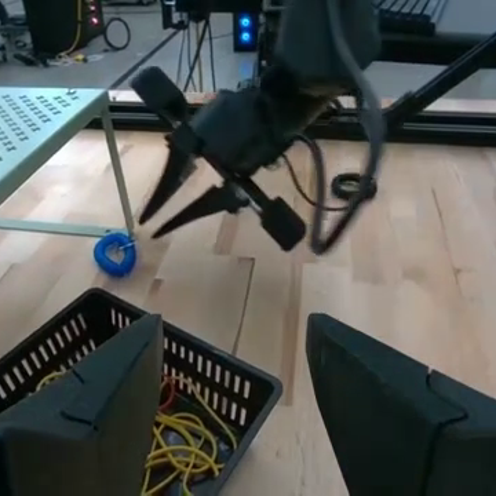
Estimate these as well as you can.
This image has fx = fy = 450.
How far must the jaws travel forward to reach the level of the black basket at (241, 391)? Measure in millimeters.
124 millimeters.
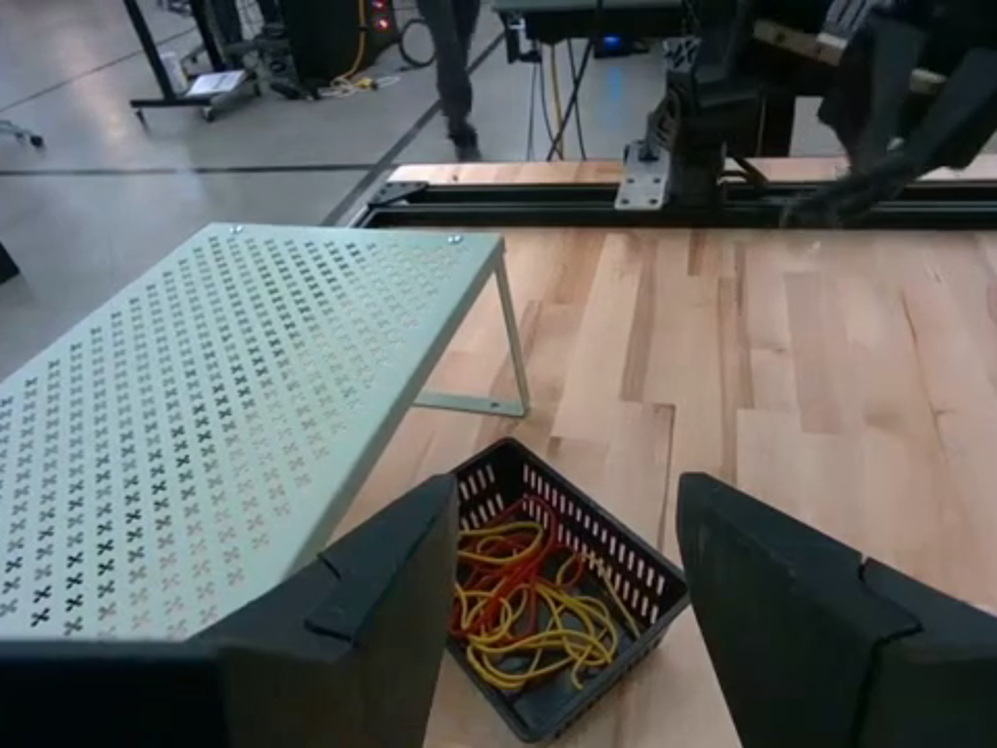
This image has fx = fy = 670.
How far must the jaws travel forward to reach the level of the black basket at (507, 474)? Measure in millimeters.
287 millimeters.
